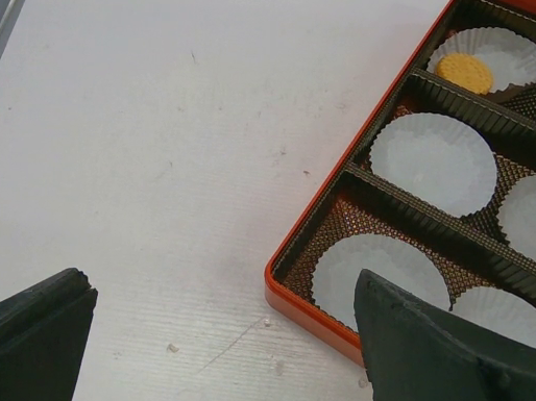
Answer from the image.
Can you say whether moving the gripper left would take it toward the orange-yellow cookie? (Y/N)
N

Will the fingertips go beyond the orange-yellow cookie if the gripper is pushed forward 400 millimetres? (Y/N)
Y

